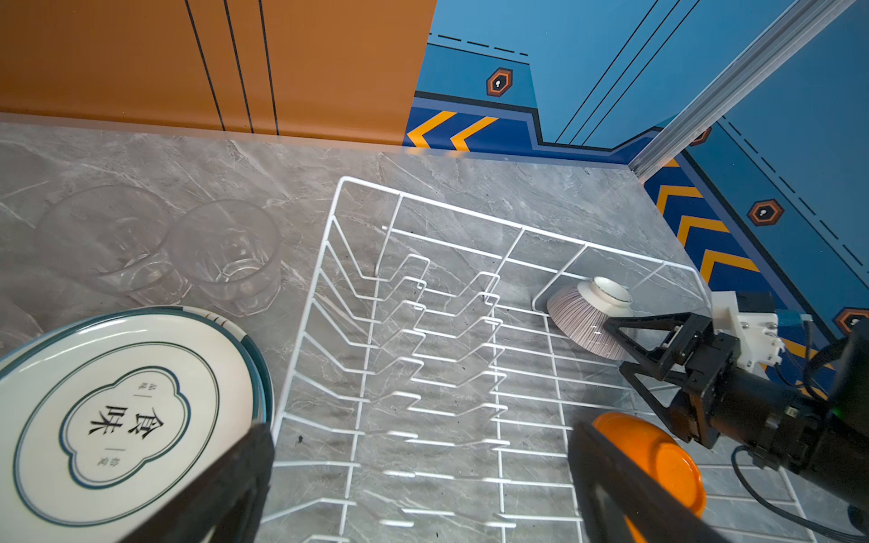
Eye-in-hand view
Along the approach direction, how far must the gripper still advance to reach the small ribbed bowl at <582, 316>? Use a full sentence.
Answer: The forward distance from the fingertips along the gripper's pointing direction to the small ribbed bowl at <582, 316> is 0.234 m.
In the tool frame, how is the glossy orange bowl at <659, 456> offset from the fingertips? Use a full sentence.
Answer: Using the gripper's own axes, the move from the fingertips to the glossy orange bowl at <659, 456> is 0.227 m right, 0.194 m down and 0.118 m forward.
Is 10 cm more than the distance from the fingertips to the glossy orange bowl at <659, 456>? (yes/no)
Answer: no
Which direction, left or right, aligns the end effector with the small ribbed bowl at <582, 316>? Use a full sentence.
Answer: To reach the small ribbed bowl at <582, 316>, the hand has to go right.
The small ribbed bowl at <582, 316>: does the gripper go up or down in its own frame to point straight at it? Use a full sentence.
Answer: For pointing at the small ribbed bowl at <582, 316>, the required vertical shift in the tool frame is down.
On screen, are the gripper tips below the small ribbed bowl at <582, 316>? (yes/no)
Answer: Yes.
